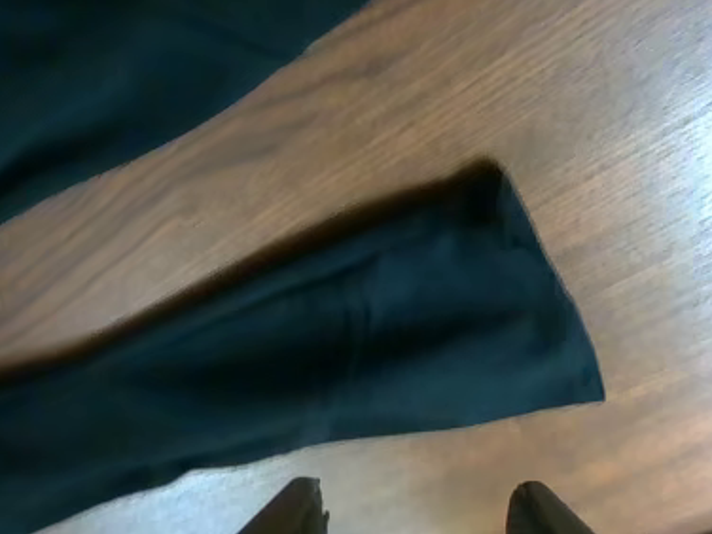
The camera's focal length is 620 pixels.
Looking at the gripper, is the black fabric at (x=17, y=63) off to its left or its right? left
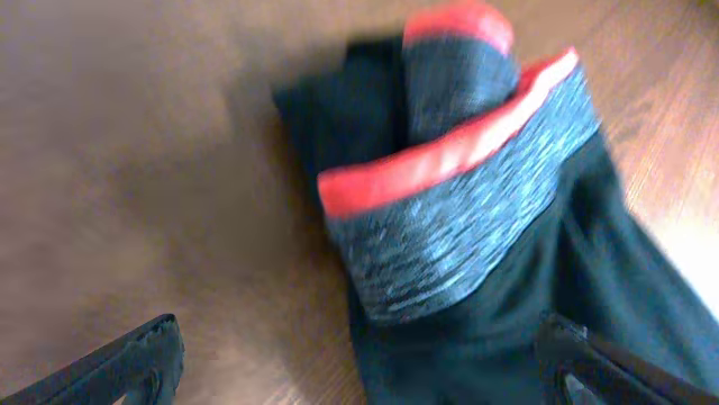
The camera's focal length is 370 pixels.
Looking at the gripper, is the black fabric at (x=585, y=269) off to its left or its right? right
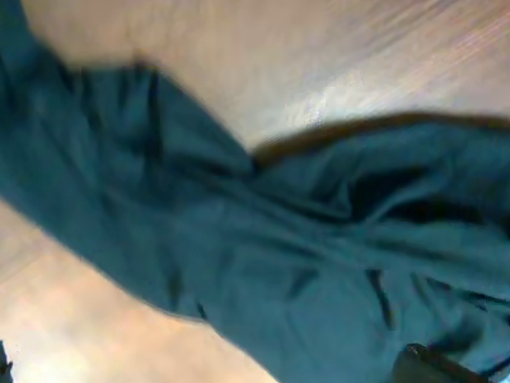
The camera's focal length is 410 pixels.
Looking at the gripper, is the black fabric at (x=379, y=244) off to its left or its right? right
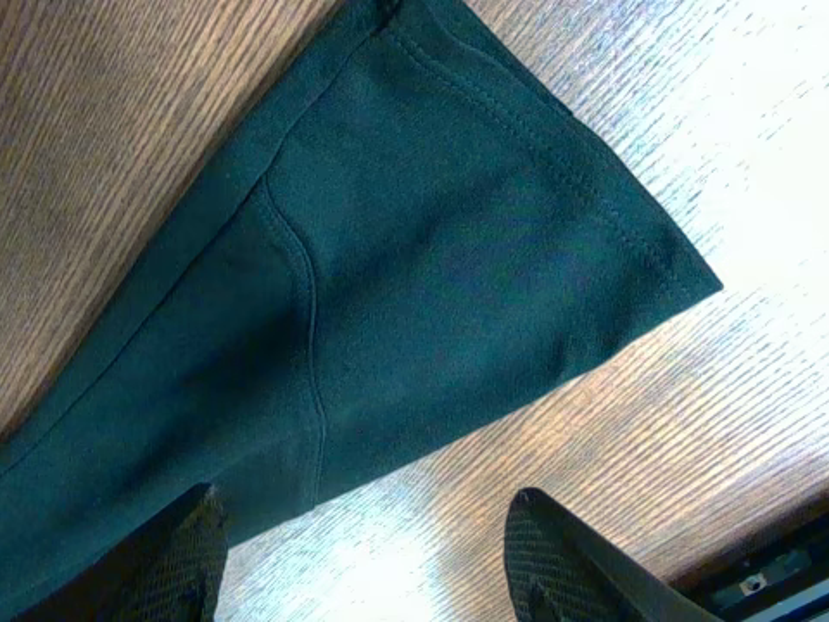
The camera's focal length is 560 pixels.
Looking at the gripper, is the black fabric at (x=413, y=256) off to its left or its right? right
